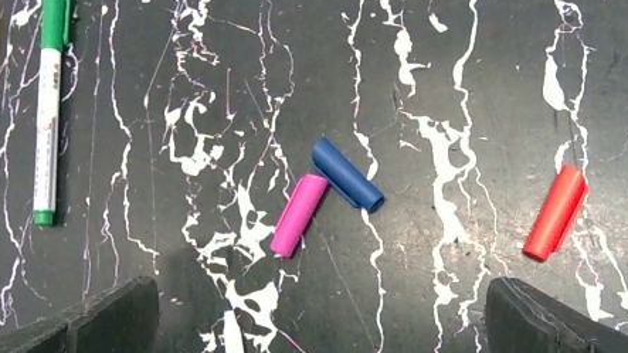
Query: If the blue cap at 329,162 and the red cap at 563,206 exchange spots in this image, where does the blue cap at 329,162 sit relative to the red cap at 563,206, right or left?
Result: Right
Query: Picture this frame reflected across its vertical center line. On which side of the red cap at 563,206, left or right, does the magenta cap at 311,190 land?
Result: Right
